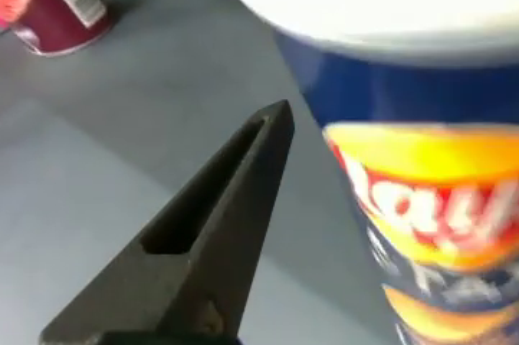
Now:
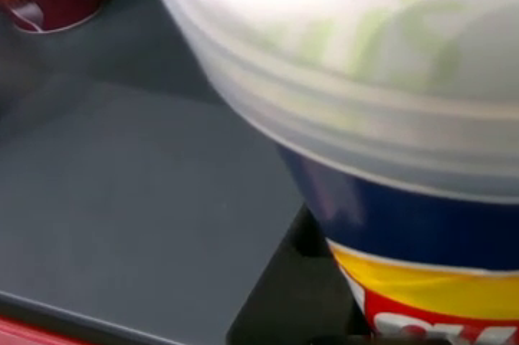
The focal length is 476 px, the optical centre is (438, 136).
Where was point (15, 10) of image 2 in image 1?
[16, 31]
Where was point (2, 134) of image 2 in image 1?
out of view
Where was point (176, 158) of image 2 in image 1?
[74, 220]
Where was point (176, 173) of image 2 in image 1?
[66, 237]
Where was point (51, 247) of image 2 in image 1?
out of view
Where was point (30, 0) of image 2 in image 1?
[27, 25]
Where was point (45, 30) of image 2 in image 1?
[43, 52]
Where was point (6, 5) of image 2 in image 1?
[9, 25]
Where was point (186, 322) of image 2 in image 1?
out of view
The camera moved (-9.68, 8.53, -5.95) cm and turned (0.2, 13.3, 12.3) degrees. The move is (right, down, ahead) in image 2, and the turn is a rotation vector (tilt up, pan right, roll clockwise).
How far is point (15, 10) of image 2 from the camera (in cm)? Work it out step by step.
Match in image 1: (16, 31)
Lens distortion: small
With the camera's turn undone = (16, 31) rotated by (-0.2, -13.3, -12.3) degrees = (-256, 136)
Parallax in x = -256 - 15 = -271 px
Pixels from centre = -256 - 438 = -694 px
Depth = (focal length * move right - pixels from centre * move ahead) / parallax = (476 * (-9.68) - (-694) * (-5.95)) / (-271) = (-4607.68 - 4129.3) / (-271) = -8736.98 / (-271) = 32.2 cm
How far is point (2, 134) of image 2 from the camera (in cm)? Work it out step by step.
Match in image 1: out of view, so can't triangulate
Estimated depth ≈ 28.3 cm
